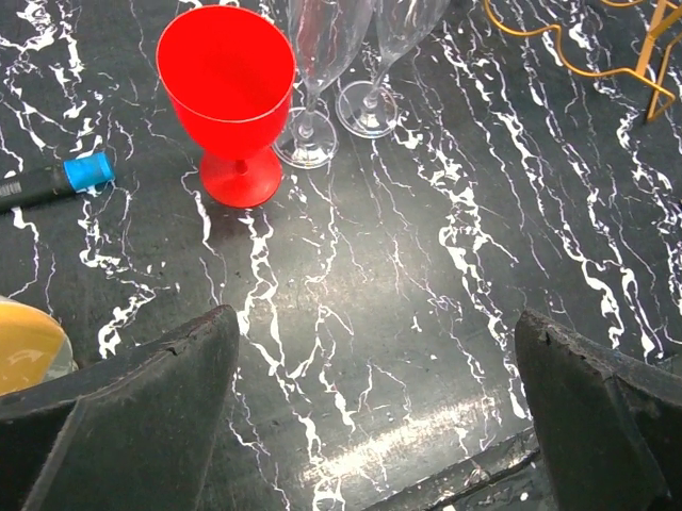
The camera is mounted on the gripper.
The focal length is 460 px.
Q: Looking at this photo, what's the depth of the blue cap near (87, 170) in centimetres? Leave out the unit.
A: 38.8
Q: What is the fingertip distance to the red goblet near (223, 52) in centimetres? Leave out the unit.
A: 26.0
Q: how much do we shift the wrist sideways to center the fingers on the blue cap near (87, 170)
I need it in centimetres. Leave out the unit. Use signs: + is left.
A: 24.9
